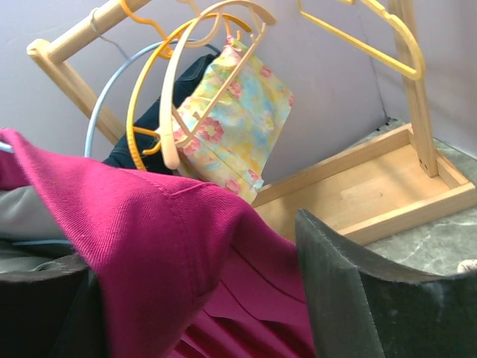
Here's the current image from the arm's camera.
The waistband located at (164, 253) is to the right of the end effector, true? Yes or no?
No.
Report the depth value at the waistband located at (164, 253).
About 3.8 inches.
